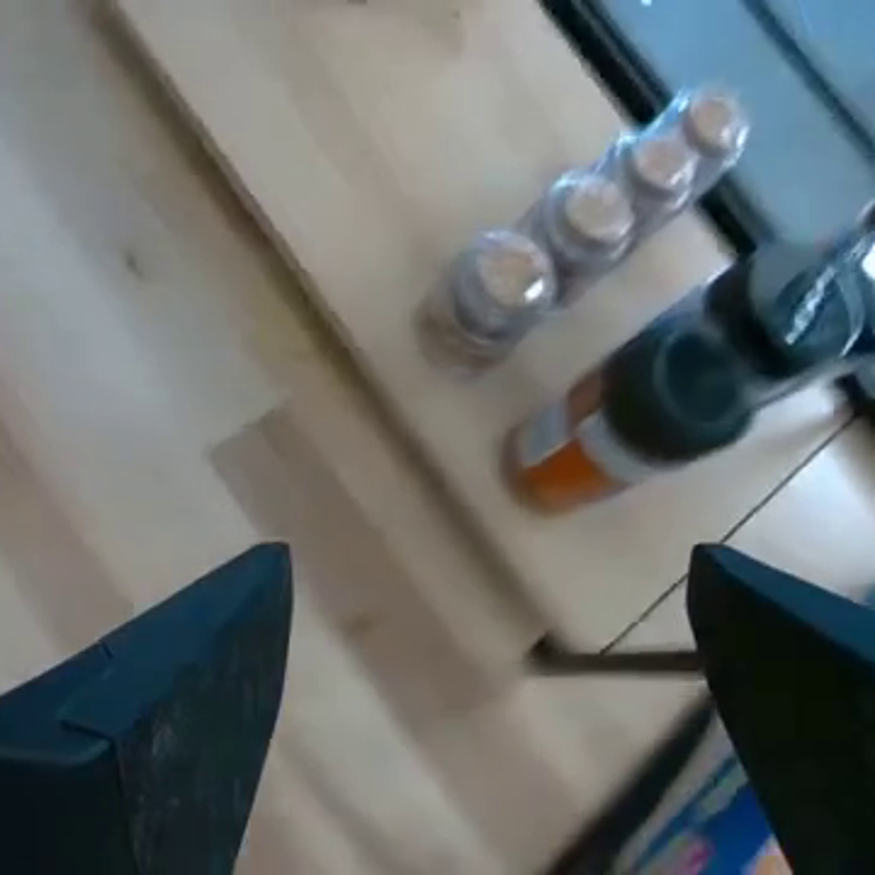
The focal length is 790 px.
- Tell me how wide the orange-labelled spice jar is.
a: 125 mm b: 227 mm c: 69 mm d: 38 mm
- d
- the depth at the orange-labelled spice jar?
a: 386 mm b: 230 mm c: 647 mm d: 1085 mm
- b
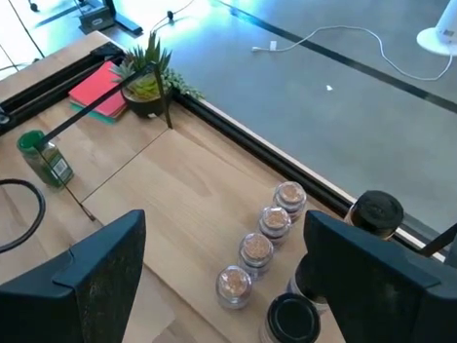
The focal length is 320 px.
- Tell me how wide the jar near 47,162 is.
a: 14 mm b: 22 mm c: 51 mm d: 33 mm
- c
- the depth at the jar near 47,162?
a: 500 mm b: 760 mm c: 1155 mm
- a
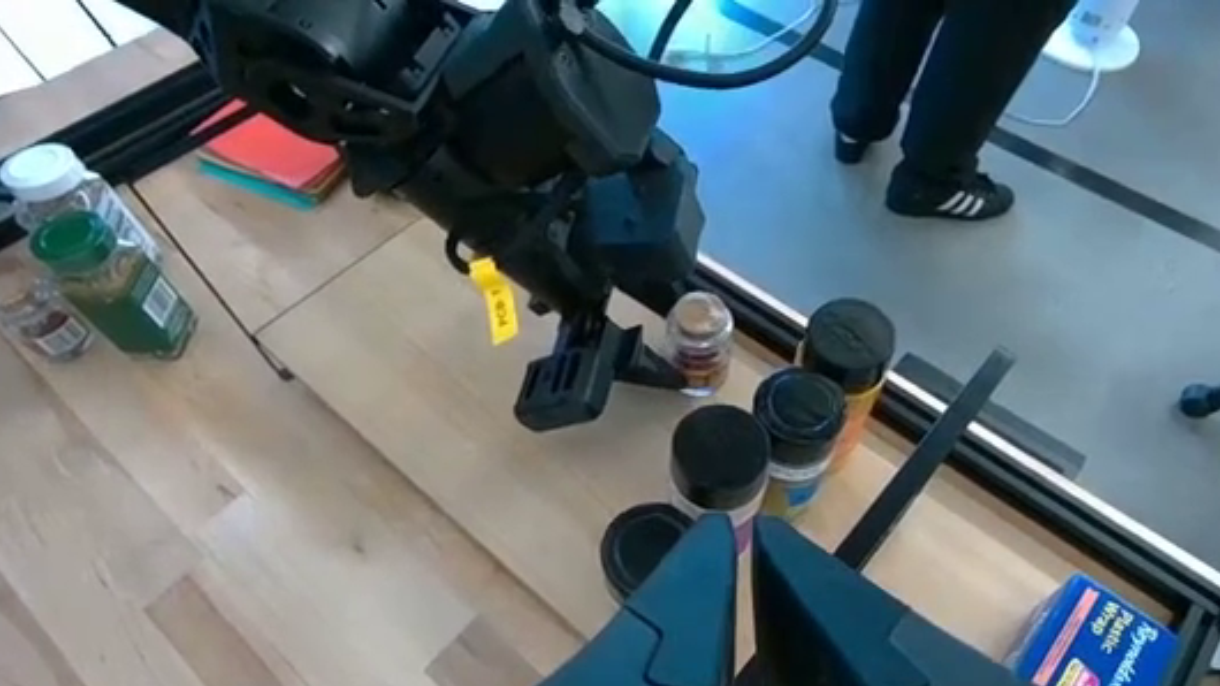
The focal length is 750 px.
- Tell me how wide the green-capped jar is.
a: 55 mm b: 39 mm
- a
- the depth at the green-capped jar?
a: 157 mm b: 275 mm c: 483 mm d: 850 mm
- c
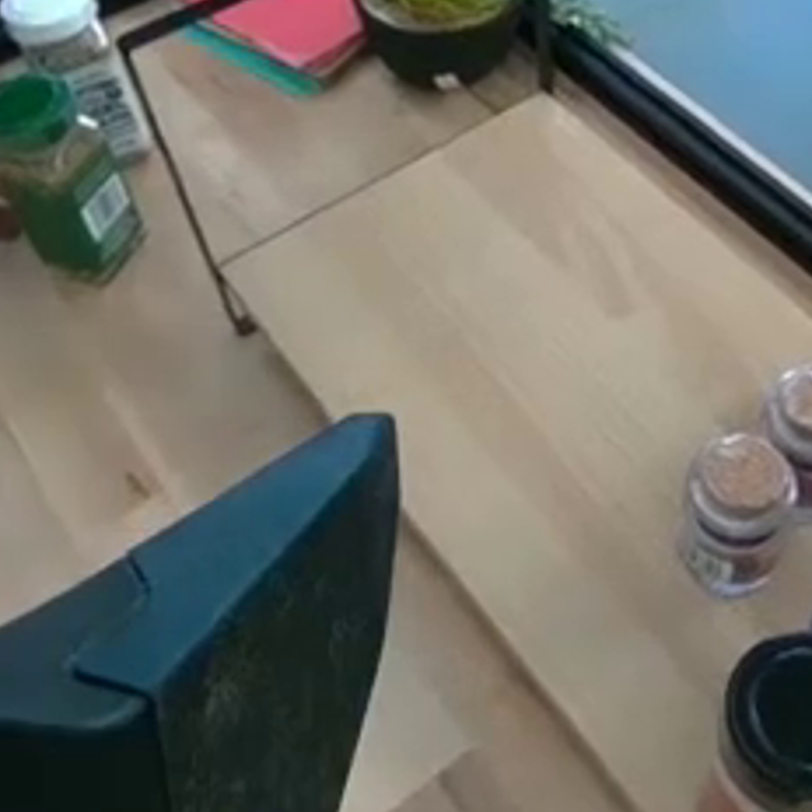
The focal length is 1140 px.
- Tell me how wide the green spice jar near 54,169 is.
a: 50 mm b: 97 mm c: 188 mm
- a
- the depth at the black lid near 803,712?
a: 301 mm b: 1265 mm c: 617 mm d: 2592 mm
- a
